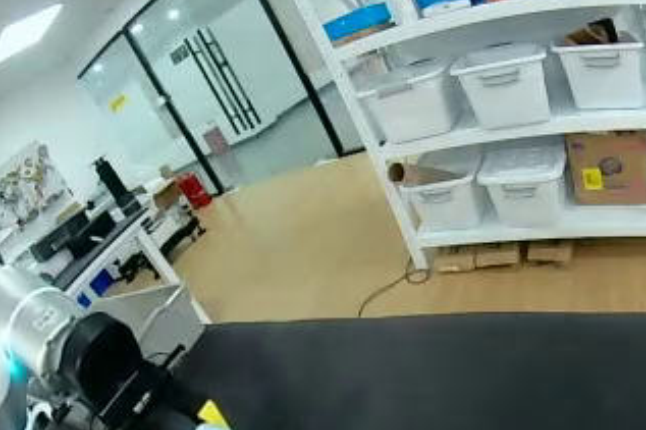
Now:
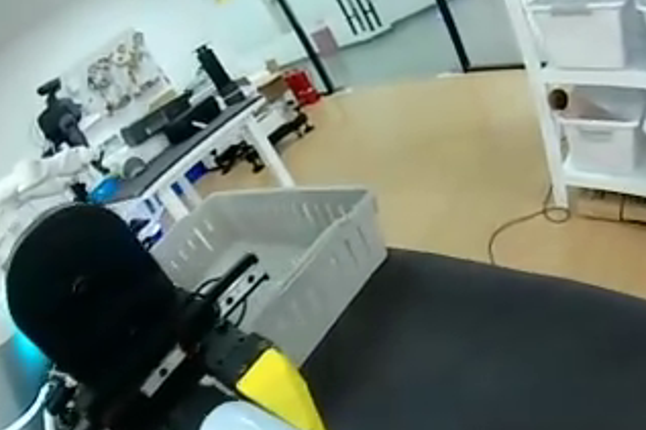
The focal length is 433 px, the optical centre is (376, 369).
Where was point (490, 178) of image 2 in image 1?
[359, 255]
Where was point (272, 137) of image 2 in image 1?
[166, 245]
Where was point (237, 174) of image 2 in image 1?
[140, 281]
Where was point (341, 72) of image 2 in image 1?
[231, 171]
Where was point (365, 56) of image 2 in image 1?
[253, 151]
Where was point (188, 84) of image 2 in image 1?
[90, 196]
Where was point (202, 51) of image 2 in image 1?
[100, 164]
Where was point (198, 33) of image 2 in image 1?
[95, 145]
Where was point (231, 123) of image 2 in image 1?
[127, 232]
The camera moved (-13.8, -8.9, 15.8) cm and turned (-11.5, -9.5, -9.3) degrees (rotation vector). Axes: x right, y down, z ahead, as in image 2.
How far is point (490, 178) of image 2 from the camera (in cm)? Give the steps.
In image 1: (359, 255)
Lens distortion: too large to triangulate
Estimated depth: about 179.2 cm
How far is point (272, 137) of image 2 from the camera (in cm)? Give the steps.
In image 1: (166, 245)
Lens distortion: too large to triangulate
Estimated depth: about 303.2 cm
